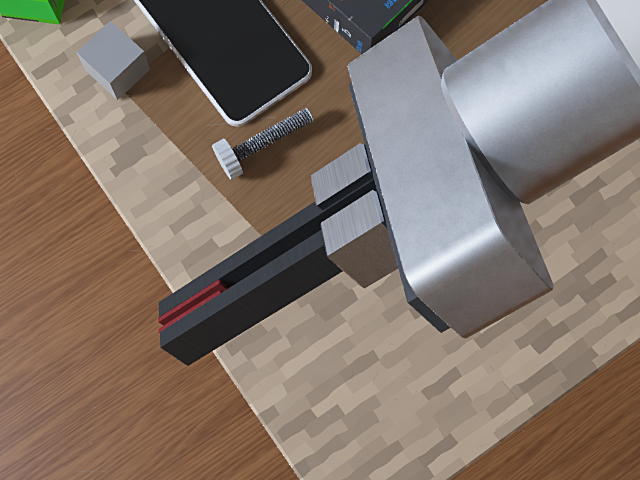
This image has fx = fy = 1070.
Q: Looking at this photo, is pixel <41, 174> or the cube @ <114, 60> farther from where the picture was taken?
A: pixel <41, 174>
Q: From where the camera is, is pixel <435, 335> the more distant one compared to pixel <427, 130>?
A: yes
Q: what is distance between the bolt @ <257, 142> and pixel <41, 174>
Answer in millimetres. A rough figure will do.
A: 944
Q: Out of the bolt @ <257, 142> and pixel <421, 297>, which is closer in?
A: pixel <421, 297>
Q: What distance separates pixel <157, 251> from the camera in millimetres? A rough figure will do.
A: 775
